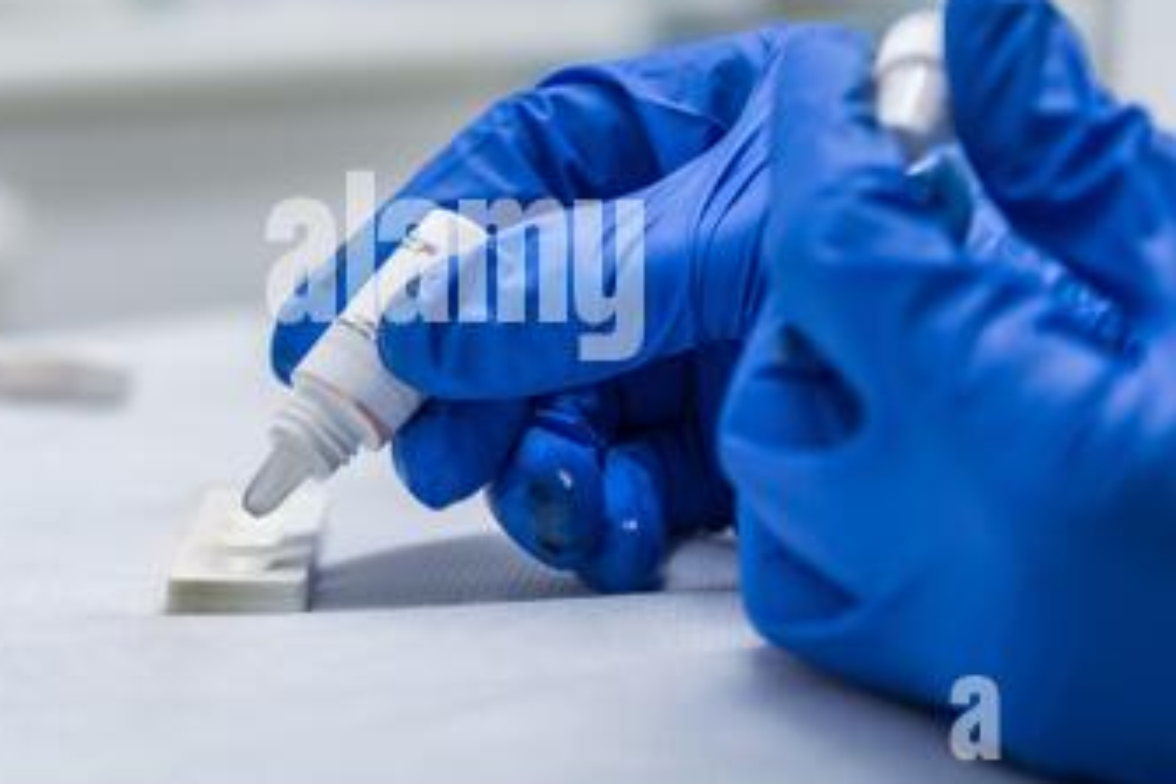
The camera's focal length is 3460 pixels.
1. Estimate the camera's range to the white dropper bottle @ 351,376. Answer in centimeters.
58 cm.
